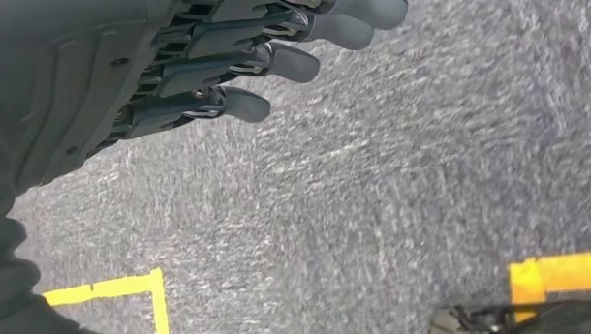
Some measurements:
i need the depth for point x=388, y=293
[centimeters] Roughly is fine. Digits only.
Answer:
43
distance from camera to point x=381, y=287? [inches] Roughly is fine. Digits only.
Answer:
17
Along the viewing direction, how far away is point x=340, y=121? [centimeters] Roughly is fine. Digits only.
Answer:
46
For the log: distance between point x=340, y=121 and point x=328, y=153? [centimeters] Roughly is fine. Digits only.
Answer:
4
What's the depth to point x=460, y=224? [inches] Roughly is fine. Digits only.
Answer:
15
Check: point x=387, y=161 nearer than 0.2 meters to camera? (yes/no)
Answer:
no
